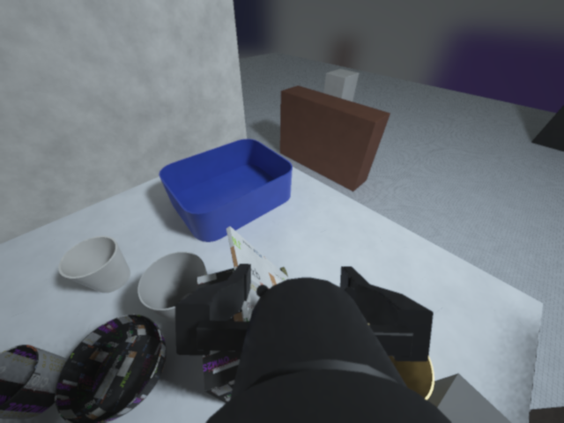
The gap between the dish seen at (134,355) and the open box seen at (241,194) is 179 millimeters.
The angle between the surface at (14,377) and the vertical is 1 deg.
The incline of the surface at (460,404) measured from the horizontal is 0 deg.
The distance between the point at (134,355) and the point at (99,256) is 197 millimeters.
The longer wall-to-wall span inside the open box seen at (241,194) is 271 millimeters.
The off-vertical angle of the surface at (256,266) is 26 deg.
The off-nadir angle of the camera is 45 deg.
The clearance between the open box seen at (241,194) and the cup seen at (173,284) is 99 millimeters.
